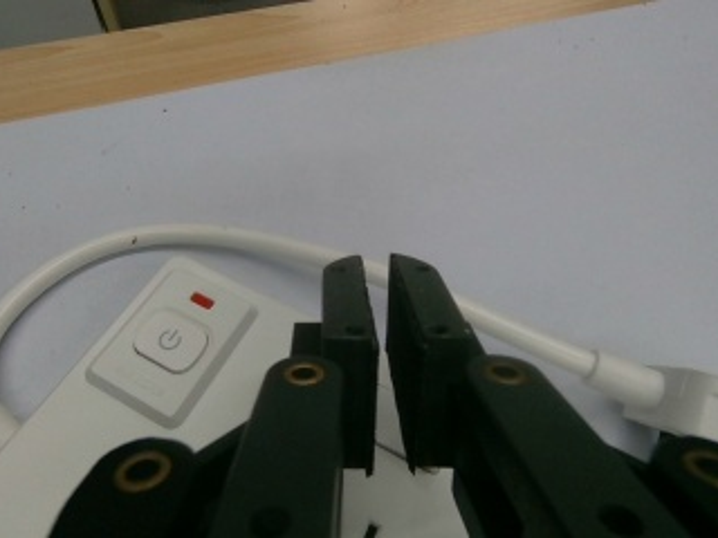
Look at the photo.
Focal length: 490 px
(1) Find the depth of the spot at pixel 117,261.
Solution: 16.6 centimetres.
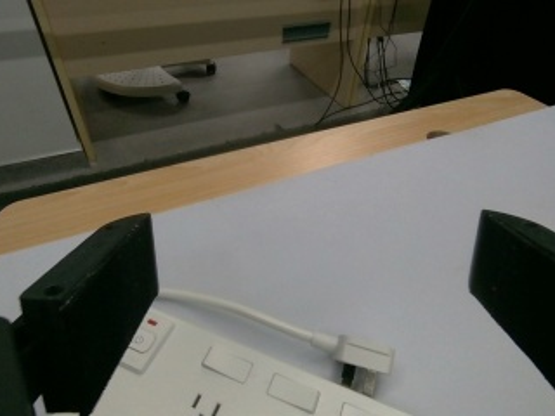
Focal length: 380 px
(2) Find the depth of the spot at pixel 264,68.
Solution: 209.1 centimetres.
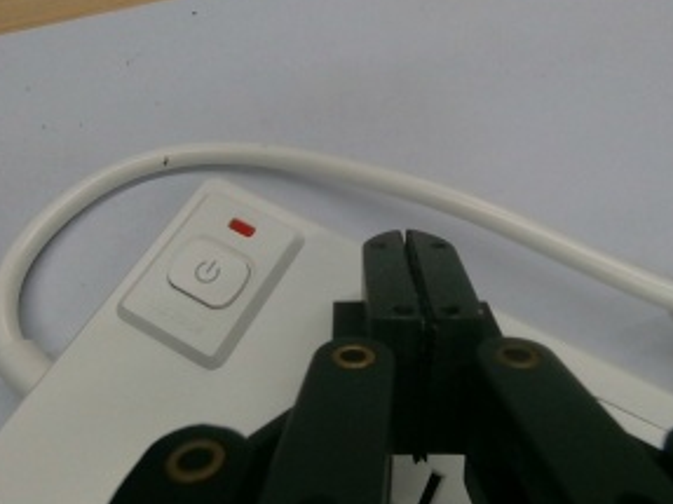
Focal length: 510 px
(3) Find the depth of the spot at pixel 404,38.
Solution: 19.3 centimetres.
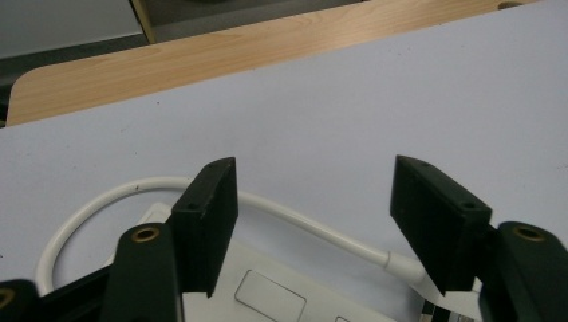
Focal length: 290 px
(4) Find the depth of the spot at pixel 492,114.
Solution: 22.9 centimetres.
